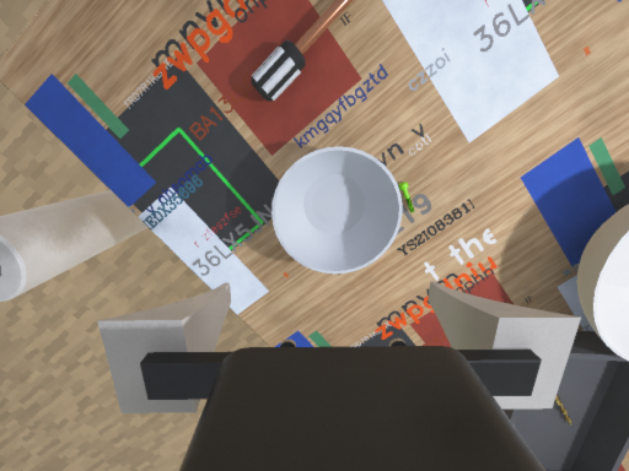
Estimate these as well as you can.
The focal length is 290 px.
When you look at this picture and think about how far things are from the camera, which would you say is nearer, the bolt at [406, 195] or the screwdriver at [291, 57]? the screwdriver
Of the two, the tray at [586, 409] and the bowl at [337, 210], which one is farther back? the tray
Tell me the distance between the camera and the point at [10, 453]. about 140.8 cm
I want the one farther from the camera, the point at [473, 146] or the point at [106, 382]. the point at [106, 382]
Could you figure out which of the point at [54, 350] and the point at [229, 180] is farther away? the point at [54, 350]
